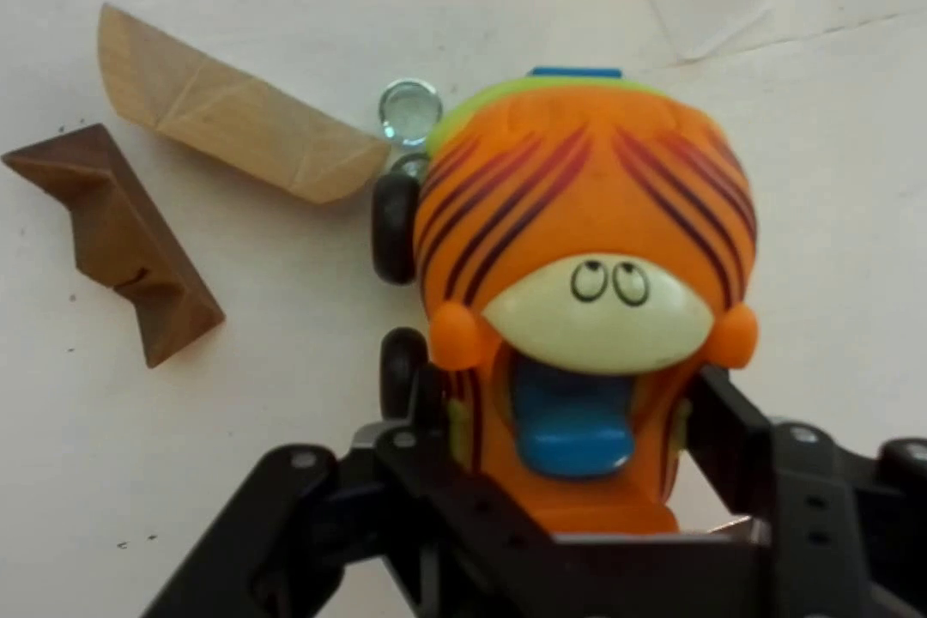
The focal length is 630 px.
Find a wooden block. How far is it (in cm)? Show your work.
Position in the image: (131, 256)
Opposite edges: (50, 139), (191, 342)
Size in the image = sqrt((191 - 50)**2 + (342 - 139)**2) = 247 px
Physical size ~ 6.3 cm
Distance = focal length * physical size / size in the image = 630 * 6.3 / 247 = 16.1 cm
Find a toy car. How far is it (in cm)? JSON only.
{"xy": [570, 234], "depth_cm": 12.2}
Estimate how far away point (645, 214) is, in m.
0.12
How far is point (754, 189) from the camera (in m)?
0.22
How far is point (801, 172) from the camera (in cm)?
22.4
